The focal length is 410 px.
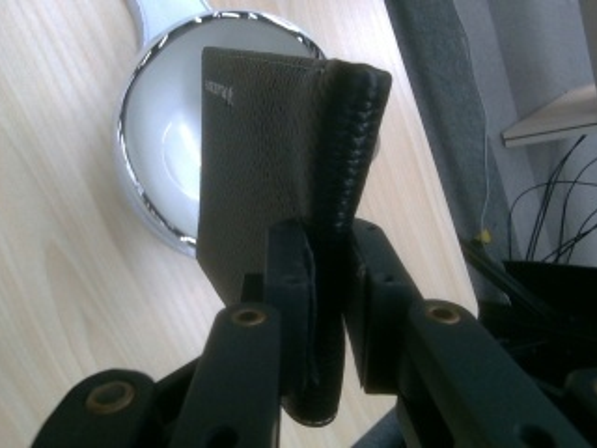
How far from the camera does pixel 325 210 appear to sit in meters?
0.09

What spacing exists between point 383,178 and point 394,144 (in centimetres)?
3.7

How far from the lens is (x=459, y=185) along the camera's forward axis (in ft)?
5.32

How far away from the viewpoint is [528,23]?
1.83 metres

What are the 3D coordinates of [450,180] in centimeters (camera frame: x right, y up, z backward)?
(58.7, 17.0, -159.4)

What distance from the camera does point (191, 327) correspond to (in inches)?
11.59

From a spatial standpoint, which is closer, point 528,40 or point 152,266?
point 152,266

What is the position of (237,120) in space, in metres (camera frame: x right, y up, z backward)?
(-0.024, 0.041, -0.159)

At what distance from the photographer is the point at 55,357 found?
0.25 metres

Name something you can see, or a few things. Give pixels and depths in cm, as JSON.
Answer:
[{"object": "dark brown leather wallet", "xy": [280, 159], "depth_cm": 11.4}]

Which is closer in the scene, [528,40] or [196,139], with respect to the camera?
[196,139]

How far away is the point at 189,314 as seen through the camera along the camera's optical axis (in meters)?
0.29

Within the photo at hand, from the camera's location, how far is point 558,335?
1276 millimetres

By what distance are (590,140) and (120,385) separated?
254.4 cm

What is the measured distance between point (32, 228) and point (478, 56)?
70.80 inches

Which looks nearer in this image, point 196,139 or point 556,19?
point 196,139

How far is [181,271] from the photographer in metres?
0.29
